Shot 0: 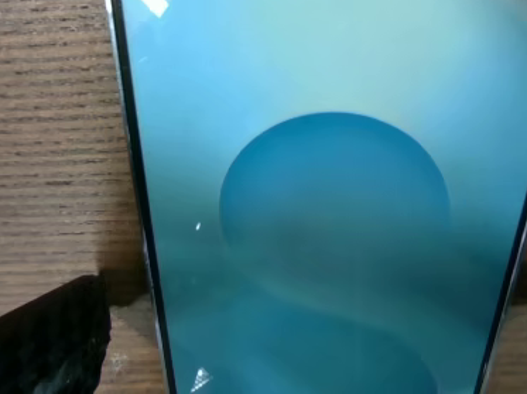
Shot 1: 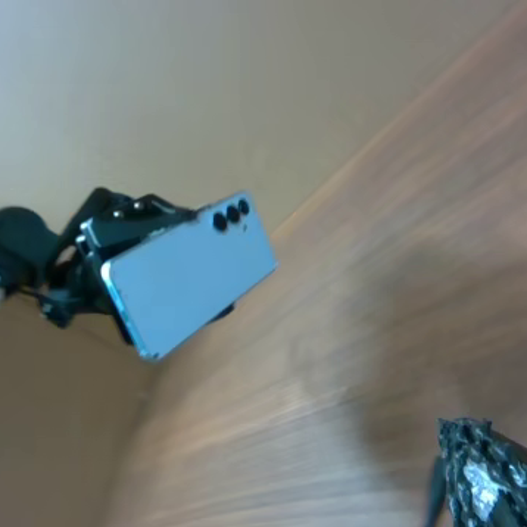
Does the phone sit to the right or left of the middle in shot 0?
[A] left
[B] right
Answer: [B]
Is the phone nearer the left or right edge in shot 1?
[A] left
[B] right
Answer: [A]
